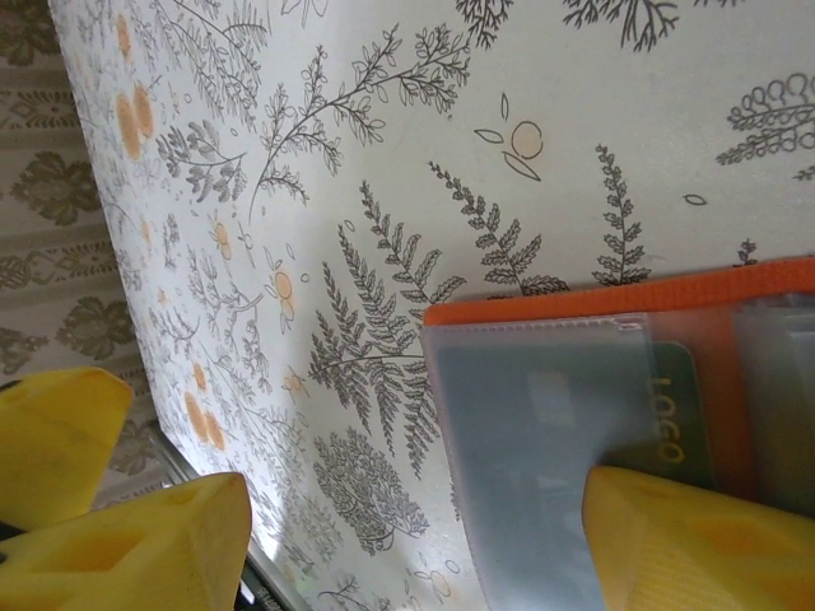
Q: What translation, sideways and vertical only, points the jaws at the greenish card at (671, 421)? Give it in mm. Tell me briefly.
A: Translate 42 millimetres right and 19 millimetres up.
Q: By how much, and which way, is the holder at (548, 407) off to the side of the gripper? Give it in mm. Tell me briefly.
A: About 26 millimetres right, I think.
Q: Based on the wrist camera, what up or down move of the end effector aligns it with the holder at (548, 407)? Give it in mm. Tell me briefly.
A: 12 millimetres up relative to the gripper axis.
Q: Distance the end effector must still advance to draw even with the holder at (548, 407)? Give it in mm. Tell me briefly.
A: About 10 millimetres, forward only.
Q: camera to the greenish card at (671, 421) distance pls
Give it in mm. Tell me briefly.
A: Estimated at 82 millimetres.
